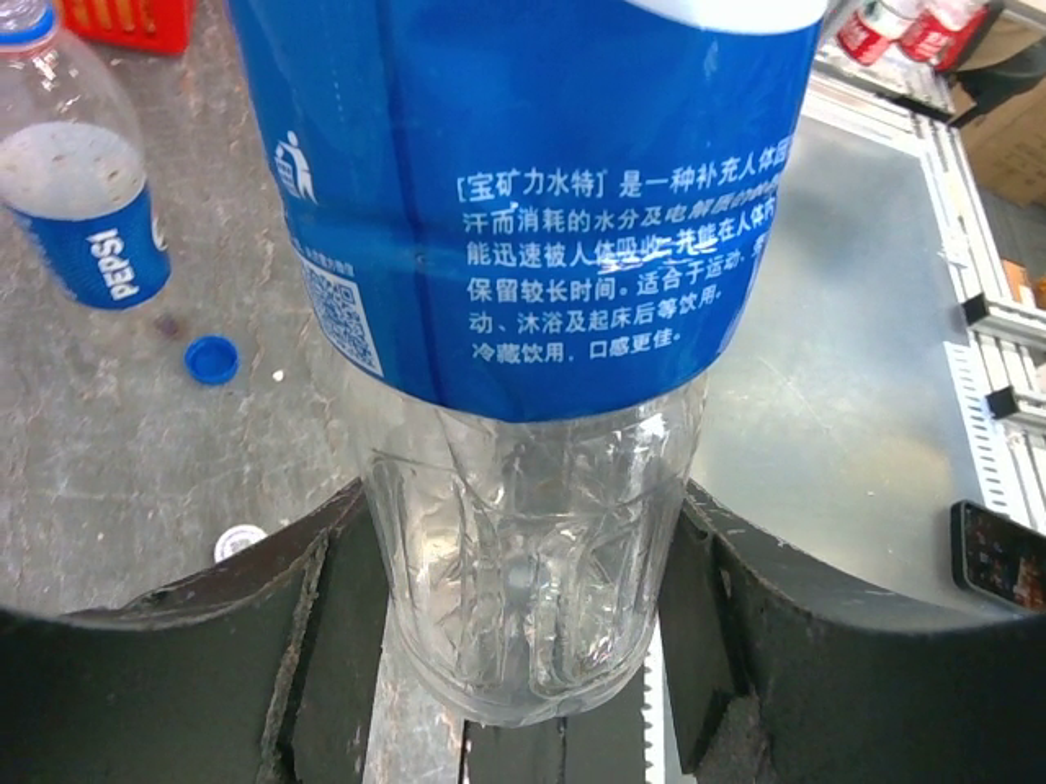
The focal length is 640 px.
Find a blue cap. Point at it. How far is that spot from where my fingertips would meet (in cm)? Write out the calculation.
Where the fingertips would meet: at (524, 478), depth ≈ 14.9 cm
Blue cap: at (213, 358), depth ≈ 41.1 cm
Ahead = object depth − fingertip depth = 41.1 − 14.9 = 26.2 cm
Right of the fingertips ≈ -20.4 cm
Down from the fingertips ≈ -4.2 cm
Straight-line distance = √(ahead² + right² + down²) = √(26.2² + (-20.4)² + (-4.2)²) = 33.5 cm
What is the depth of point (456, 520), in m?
0.10
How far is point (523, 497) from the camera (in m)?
0.10
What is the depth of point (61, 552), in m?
0.34
